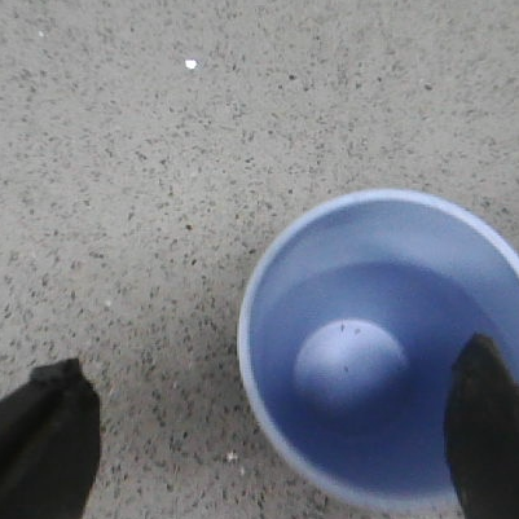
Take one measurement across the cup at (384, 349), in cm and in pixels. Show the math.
True size ≈ 7.8 cm
Endpoints: (280, 451), (500, 237)
Size in the image = sqrt((500 - 280)^2 + (451 - 237)^2) = 307 px
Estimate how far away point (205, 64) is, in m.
0.304
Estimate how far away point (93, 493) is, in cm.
24.7
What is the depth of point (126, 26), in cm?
31.0
